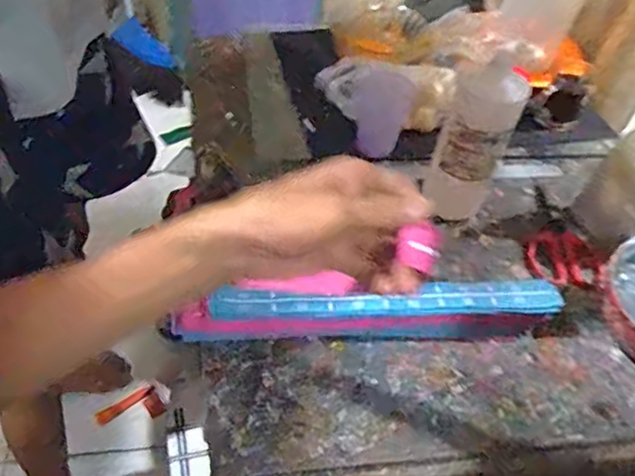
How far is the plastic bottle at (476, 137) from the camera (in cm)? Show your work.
Edge pixels: (507, 53), (437, 217)
Physical size ≈ 22.3 cm
Size in the image = √((507 − 437)² + (217 − 53)²) = 178 px
Focal length ≈ 620 px
Distance = focal length × physical size / size in the image = 620 × 22.3 / 178 = 77.7 cm
